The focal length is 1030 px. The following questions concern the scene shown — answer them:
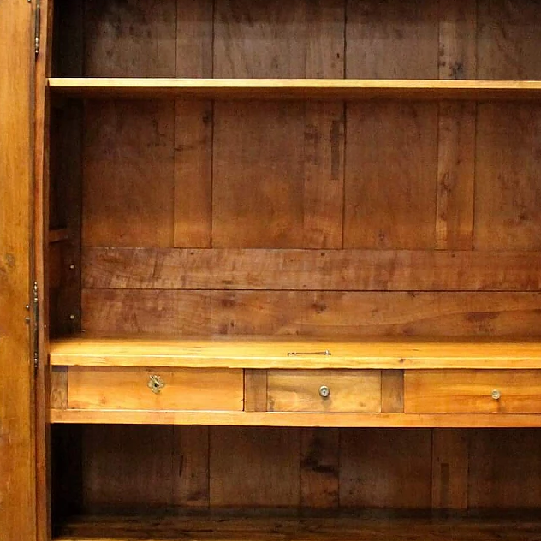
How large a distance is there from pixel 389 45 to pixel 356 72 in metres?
0.11

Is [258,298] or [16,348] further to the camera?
[258,298]

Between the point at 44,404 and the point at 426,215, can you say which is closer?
the point at 44,404

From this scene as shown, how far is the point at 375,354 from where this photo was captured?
2.38m

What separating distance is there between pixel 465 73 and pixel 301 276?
0.69 metres

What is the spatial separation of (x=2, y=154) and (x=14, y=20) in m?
0.29

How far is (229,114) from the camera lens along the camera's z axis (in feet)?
9.04

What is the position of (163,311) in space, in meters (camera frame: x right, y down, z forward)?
(-0.29, 0.11, 2.76)

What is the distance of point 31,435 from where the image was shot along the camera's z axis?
7.54ft

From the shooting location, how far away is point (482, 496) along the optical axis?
279cm

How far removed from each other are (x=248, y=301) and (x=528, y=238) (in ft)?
2.52

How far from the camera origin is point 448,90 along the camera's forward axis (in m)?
2.37

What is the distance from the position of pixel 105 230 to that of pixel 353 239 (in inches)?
26.1

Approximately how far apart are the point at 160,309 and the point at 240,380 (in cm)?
49

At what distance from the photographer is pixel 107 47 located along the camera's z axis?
273cm

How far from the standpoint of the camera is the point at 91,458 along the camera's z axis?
2.79 metres

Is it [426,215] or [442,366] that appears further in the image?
[426,215]

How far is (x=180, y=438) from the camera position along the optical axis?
2783 millimetres

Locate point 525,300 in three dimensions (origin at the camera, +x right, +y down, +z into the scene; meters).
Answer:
(0.68, 0.08, 2.75)

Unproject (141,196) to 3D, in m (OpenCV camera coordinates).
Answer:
(-0.34, -0.20, 2.76)

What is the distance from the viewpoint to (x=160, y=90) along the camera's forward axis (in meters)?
2.46
